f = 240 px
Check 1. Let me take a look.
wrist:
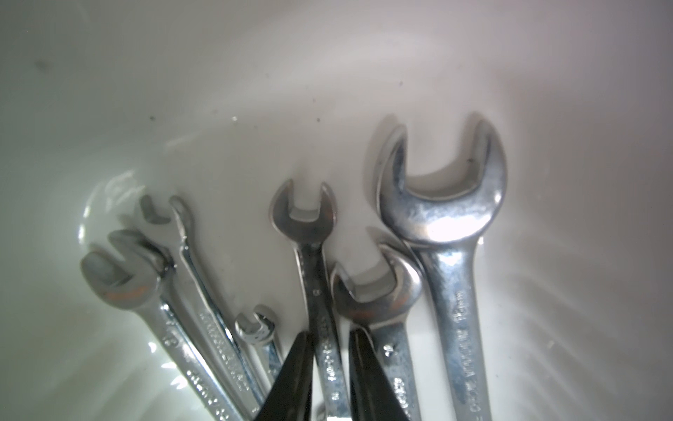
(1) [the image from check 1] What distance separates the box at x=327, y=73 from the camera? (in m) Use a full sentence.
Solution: Measured from the camera, the box at x=327, y=73 is 0.055 meters away.
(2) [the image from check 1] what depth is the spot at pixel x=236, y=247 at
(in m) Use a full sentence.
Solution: The camera is separated from the spot at pixel x=236, y=247 by 0.074 meters.
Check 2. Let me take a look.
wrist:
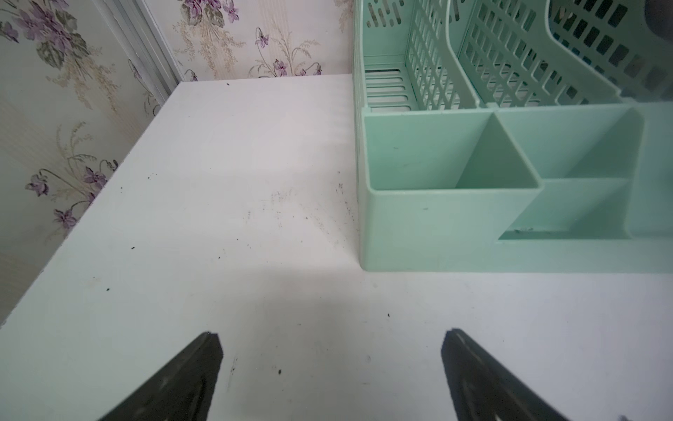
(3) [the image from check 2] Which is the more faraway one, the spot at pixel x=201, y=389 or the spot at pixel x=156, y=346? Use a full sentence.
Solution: As for the spot at pixel x=201, y=389 and the spot at pixel x=156, y=346, the farther away is the spot at pixel x=156, y=346.
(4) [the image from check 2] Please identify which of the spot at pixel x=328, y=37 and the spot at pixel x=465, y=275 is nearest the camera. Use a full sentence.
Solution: Weighing the spot at pixel x=328, y=37 against the spot at pixel x=465, y=275 for camera distance, the nearer is the spot at pixel x=465, y=275.
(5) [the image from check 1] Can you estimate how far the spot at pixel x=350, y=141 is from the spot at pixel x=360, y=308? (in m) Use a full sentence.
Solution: Between the spot at pixel x=360, y=308 and the spot at pixel x=350, y=141, the distance is 0.049 meters.
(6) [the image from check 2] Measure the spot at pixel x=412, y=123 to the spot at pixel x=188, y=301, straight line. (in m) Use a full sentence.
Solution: In the real scene, the spot at pixel x=412, y=123 and the spot at pixel x=188, y=301 are separated by 0.203 meters, point to point.
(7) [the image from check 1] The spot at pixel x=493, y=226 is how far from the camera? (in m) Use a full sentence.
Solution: The spot at pixel x=493, y=226 has a depth from the camera of 0.067 meters.
